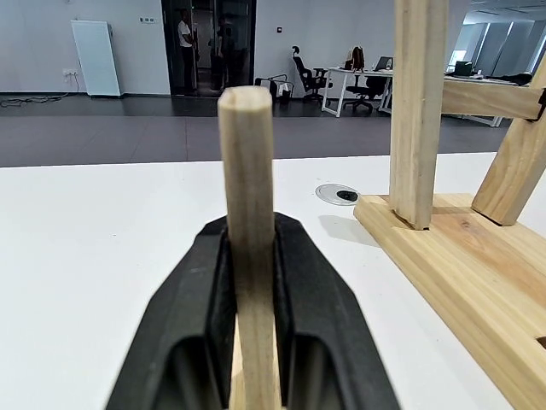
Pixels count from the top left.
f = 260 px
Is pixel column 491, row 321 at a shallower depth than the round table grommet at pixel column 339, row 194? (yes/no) yes
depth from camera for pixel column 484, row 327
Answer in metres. 0.147 metres
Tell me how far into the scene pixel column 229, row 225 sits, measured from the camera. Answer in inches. 2.8 inches
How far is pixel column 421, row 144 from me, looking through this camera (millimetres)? 190 millimetres
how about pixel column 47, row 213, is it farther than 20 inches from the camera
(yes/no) no
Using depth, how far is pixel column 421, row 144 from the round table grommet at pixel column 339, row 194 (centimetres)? 12.6 centimetres
